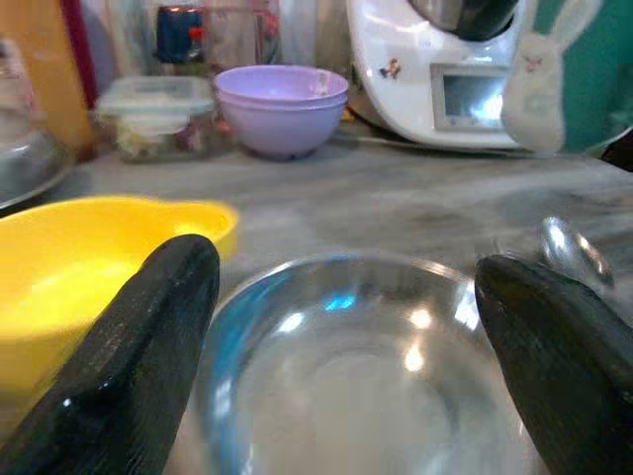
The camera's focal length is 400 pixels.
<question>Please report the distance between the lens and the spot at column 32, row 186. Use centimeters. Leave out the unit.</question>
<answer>31</answer>
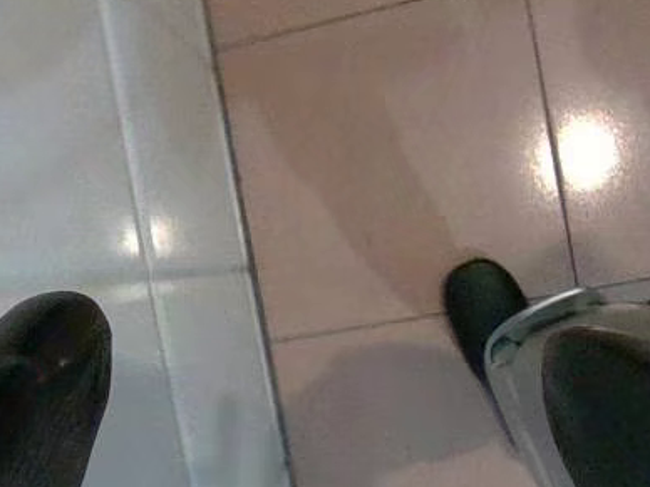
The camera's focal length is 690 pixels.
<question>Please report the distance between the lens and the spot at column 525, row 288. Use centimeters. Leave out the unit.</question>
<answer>62</answer>
